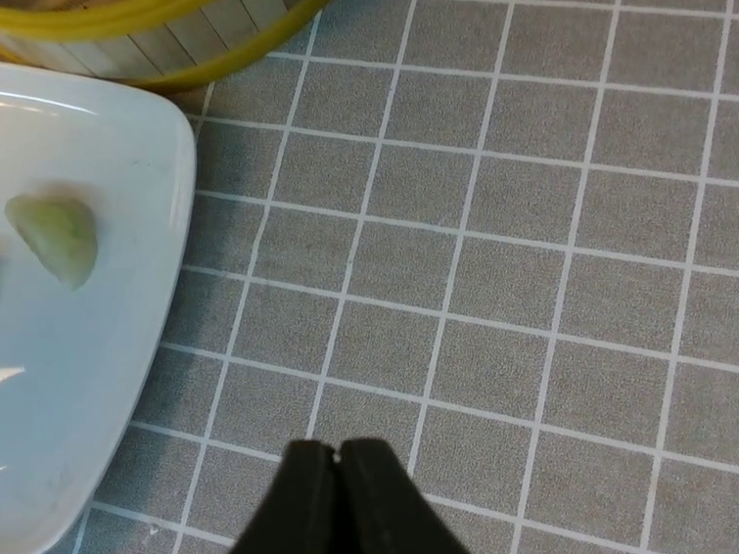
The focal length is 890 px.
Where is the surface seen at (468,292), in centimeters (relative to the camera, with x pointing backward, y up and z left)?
(-39.7, -0.7, -4.4)

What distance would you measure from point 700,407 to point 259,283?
7.76 inches

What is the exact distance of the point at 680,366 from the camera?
0.371 m

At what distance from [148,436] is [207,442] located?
3.0 cm

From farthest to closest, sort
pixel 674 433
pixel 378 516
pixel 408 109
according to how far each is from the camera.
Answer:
1. pixel 408 109
2. pixel 674 433
3. pixel 378 516

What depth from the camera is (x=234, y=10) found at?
16.22 inches

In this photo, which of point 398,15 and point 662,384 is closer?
point 662,384

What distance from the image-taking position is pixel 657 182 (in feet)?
1.290

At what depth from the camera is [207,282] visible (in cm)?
42.4

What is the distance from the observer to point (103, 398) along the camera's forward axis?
410 millimetres

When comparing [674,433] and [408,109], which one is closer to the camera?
[674,433]

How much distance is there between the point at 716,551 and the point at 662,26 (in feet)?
0.741

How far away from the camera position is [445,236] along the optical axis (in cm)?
40.6

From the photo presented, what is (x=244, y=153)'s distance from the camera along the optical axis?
1.440ft

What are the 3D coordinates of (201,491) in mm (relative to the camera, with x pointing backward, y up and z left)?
(-398, -97, 76)

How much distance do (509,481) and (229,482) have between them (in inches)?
4.84

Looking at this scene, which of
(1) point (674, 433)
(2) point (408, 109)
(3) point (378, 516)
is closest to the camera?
(3) point (378, 516)

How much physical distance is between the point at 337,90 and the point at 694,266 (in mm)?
183

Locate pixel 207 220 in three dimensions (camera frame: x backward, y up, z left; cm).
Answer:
(-43.3, 2.8, 8.0)

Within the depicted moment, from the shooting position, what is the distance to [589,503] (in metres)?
0.364

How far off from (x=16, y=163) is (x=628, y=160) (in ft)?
0.998

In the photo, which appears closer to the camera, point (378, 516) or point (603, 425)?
point (378, 516)

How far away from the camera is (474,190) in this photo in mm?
409
